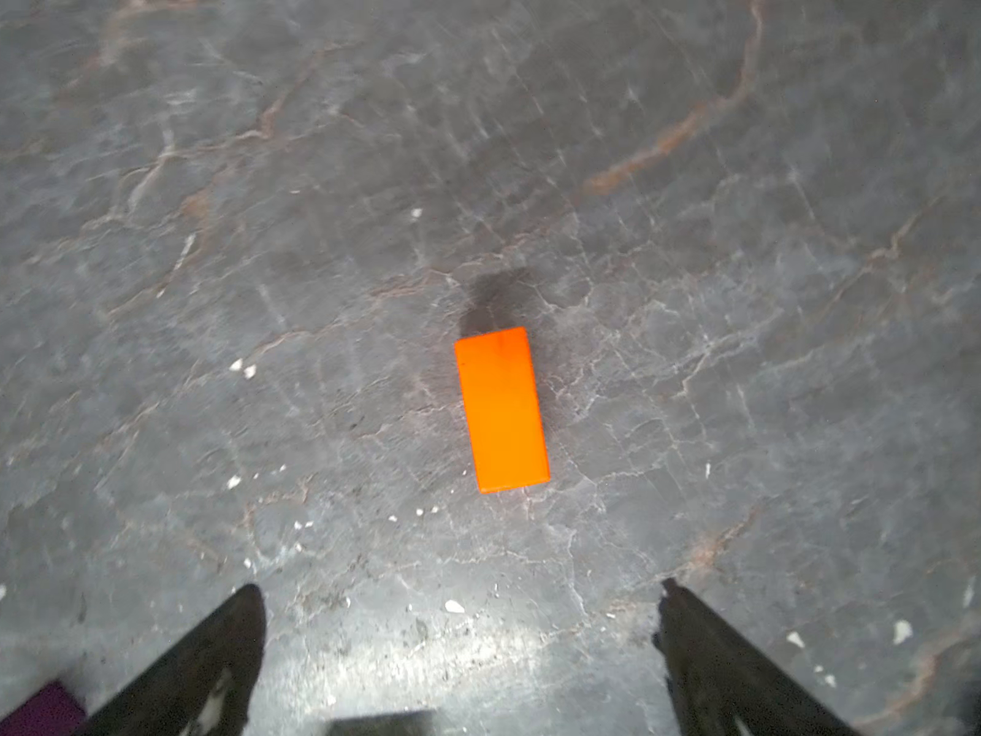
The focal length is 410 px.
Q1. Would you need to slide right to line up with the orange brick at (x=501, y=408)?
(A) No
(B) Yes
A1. (B) Yes

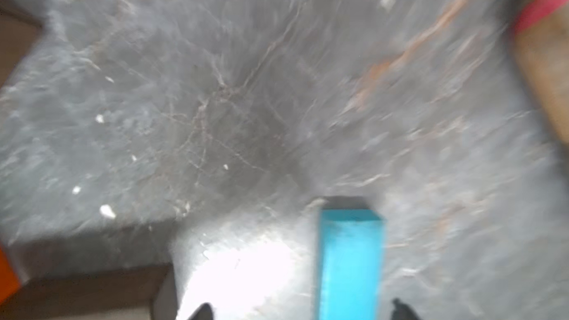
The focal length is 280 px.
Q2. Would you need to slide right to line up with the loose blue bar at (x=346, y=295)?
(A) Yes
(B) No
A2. (A) Yes

